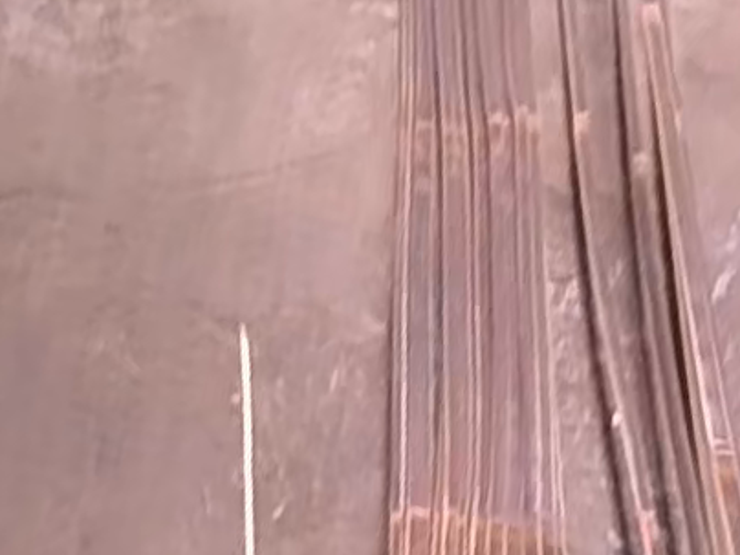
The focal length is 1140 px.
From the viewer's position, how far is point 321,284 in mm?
913

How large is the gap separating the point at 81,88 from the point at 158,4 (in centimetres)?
12.5

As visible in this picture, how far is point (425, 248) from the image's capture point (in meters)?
0.87

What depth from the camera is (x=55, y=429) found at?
33.13 inches

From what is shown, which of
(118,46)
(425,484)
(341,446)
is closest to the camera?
(425,484)

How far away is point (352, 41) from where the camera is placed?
1.06m

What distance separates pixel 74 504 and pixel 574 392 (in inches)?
14.39

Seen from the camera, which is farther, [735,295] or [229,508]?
[735,295]

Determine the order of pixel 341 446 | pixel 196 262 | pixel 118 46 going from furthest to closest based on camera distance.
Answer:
pixel 118 46 → pixel 196 262 → pixel 341 446

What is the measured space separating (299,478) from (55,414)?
0.19 m

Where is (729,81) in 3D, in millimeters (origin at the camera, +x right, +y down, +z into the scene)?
(312, -170, 979)

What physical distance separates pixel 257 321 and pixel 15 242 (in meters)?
0.22

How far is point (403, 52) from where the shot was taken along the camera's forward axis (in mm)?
1035

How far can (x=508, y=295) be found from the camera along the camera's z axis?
2.723 ft

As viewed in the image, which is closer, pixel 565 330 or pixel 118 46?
pixel 565 330

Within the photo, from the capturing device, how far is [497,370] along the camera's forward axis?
2.590 ft

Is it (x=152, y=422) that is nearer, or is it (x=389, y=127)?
(x=152, y=422)

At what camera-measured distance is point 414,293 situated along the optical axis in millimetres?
847

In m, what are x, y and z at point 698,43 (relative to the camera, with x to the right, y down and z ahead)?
(0.289, -0.206, 0.997)

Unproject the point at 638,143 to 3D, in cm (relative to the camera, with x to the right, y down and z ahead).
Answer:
(21.9, -10.9, 92.4)

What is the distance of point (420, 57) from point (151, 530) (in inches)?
18.80

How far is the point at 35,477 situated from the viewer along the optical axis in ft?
2.69

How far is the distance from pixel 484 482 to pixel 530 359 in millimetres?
107
